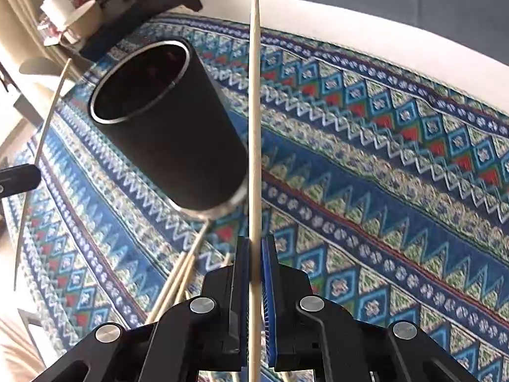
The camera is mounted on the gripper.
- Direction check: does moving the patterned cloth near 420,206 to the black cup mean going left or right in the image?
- left
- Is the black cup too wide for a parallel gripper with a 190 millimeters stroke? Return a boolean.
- false
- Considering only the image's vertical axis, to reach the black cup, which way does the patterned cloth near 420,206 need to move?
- up
